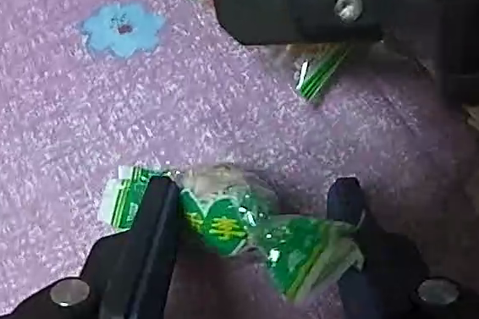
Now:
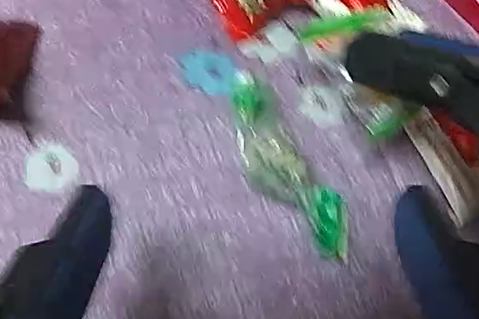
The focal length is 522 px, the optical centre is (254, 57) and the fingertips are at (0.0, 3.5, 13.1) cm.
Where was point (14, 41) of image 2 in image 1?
out of view
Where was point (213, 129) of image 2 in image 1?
[135, 98]
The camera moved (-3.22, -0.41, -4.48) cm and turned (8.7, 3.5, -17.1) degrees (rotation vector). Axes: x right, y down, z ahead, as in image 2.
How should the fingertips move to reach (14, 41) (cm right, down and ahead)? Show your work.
Same point in image 1: out of view, so can't triangulate
Depth by eye: about 16.8 cm
Right of the camera: about -8.3 cm
Down from the camera: about -0.5 cm
Offset = (right, down, depth) - fingertips = (-8.3, -0.5, 16.8) - (0.0, 3.5, 13.1) = (-8.3, -4.0, 3.7) cm
If I closed now, would that point be between the fingertips? no
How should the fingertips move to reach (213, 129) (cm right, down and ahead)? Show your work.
Same point in image 1: (135, 98)
Lens distortion: small
With the camera's turn undone = (135, 98) rotated by (-8.7, -3.5, 17.1) degrees = (80, 136)
Shift in x = 80 - 213 = -133 px
Pixels from centre = 80 - 254 = -174 px
Depth = (focal length * move right - pixels from centre * move ahead) / shift = (522 * (-3.22) - (-174) * (-4.48)) / (-133) = (-1680.84 - 779.52) / (-133) = -2460.36 / (-133) = 18.5 cm
Right of the camera = (x - centre x) * depth / focal length = (213 - 254) * 18.5 / 522 = -1.5 cm
Down from the camera = (y - centre y) * depth / focal length = (129 - 57) * 18.5 / 522 = 2.6 cm
Offset = (right, down, depth) - fingertips = (-1.5, 2.6, 18.5) - (0.0, 3.5, 13.1) = (-1.5, -0.9, 5.4) cm
If I closed now, would that point be between the fingertips? no
